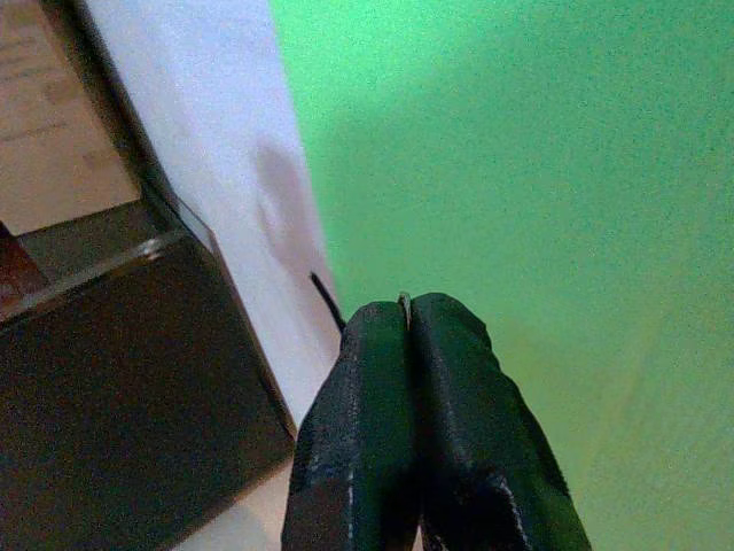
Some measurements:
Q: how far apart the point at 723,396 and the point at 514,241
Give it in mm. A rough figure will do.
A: 58
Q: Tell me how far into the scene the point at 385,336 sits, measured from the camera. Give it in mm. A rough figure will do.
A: 79
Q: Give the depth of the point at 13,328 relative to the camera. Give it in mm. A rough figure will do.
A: 484
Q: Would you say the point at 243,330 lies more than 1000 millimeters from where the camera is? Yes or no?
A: No.
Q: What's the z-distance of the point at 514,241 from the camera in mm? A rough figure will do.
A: 129
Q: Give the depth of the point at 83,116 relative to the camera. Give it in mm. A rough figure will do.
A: 544
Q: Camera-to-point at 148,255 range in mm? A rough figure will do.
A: 526
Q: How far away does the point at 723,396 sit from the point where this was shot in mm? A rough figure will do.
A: 98
